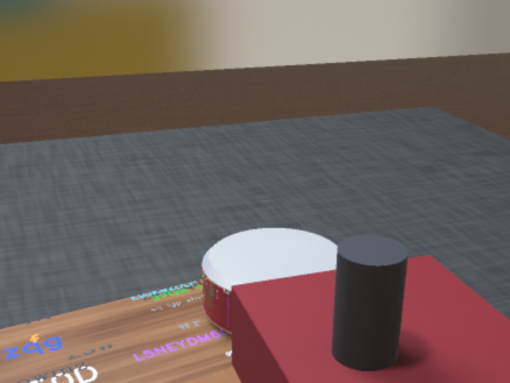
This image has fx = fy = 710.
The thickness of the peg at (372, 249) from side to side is 2.8 cm.
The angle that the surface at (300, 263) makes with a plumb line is 90°.
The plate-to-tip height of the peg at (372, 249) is 4.8 cm.
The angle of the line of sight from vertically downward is 69°.
